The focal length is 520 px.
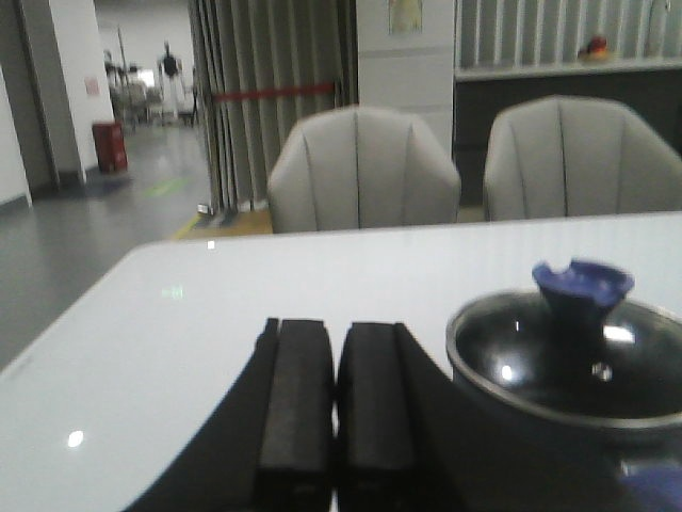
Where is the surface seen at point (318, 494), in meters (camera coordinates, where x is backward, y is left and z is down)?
(-0.072, 0.003, 0.036)

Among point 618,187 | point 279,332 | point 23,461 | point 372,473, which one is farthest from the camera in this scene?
point 618,187

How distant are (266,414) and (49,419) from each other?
46.3 centimetres

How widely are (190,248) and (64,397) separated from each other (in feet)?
1.358

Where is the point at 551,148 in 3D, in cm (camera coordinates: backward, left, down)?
(-129.8, -51.8, -20.6)

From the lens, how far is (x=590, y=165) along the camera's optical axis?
1283 millimetres

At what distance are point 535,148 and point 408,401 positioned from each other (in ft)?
4.291

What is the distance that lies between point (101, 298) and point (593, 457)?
2.011ft

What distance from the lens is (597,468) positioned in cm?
28.2

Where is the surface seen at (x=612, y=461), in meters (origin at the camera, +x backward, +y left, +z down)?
(-0.274, -0.141, 0.119)

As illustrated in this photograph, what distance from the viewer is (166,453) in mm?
406

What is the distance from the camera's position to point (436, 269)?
732 millimetres

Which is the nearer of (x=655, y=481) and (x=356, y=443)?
(x=356, y=443)

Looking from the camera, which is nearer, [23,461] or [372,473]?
[372,473]

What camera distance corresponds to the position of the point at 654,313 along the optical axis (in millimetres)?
379

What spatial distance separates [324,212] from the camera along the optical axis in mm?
1309

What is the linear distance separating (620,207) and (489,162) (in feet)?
1.117

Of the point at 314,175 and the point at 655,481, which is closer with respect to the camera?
the point at 655,481

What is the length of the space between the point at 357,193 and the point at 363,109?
221 mm

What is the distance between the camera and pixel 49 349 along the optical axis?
0.573 m

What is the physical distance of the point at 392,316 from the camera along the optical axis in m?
0.604

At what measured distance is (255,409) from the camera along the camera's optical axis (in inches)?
3.09

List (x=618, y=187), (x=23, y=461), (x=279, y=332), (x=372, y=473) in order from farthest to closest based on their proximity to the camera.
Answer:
1. (x=618, y=187)
2. (x=23, y=461)
3. (x=279, y=332)
4. (x=372, y=473)
